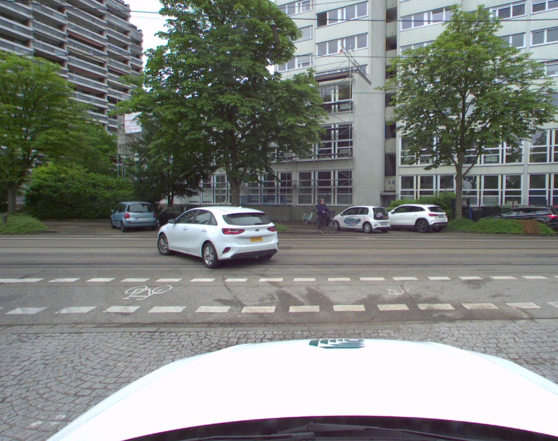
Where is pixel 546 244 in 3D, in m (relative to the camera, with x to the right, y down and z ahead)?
(10.03, 0.94, 11.26)

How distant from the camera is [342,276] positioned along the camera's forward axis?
7.32m

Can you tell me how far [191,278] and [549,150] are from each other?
102 feet

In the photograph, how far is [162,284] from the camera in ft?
23.7

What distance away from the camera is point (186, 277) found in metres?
7.65

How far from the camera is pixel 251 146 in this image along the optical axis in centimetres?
2003

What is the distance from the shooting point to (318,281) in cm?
696

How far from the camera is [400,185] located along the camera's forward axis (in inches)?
1213

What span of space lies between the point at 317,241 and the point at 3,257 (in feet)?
31.5

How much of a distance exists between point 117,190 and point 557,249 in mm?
28996

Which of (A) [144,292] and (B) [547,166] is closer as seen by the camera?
(A) [144,292]

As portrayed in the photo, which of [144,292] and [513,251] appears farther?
[513,251]

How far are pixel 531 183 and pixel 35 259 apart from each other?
1449 inches

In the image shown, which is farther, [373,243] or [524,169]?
[524,169]

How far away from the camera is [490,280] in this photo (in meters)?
6.38

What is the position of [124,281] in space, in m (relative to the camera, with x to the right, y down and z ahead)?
(-3.10, 1.23, 7.60)

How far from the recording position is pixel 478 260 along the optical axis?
840 cm

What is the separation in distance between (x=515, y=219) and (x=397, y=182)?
48.7 ft

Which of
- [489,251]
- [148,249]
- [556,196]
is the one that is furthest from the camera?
[556,196]

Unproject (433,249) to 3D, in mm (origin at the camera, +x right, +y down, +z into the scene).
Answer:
(5210, 981, 10612)

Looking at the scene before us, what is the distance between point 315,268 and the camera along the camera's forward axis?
8.12 metres

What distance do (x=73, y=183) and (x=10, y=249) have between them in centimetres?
1737

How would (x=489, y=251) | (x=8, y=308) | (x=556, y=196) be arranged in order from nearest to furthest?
(x=8, y=308) → (x=489, y=251) → (x=556, y=196)
